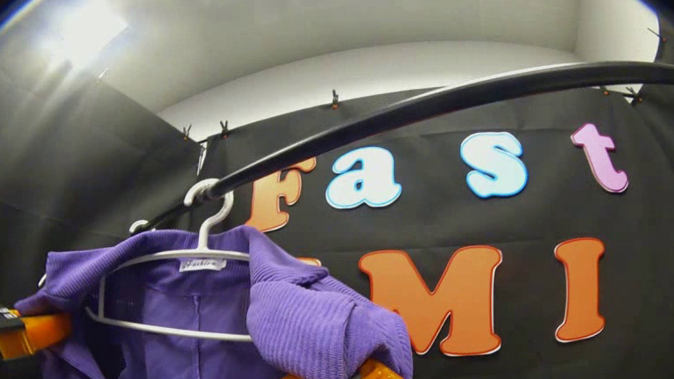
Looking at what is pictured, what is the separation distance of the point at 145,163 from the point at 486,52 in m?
2.048

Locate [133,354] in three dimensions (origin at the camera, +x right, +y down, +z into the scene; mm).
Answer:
(-210, 178, 181)

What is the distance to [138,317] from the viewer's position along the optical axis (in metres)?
0.210

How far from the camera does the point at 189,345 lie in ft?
0.684

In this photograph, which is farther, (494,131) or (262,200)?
(262,200)

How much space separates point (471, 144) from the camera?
81.2cm

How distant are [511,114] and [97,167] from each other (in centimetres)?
166.3

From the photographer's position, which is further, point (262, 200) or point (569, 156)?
point (262, 200)

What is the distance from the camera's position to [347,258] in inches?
30.21

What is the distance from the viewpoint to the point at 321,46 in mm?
1866

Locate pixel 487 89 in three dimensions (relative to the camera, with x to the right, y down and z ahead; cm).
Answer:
(9.3, -7.6, 15.0)

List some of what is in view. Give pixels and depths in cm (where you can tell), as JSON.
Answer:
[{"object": "black rail", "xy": [436, 106], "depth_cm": 17.2}, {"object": "white hanger", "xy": [164, 295]}, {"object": "purple garment", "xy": [173, 366], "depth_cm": 19.0}]

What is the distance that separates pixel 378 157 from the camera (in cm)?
91.2

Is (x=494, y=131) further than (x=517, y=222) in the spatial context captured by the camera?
Yes

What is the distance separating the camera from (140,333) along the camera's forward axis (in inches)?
7.91

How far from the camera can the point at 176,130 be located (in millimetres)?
1150

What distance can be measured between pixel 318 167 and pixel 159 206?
67.6cm

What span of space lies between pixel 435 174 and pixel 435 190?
6.0cm
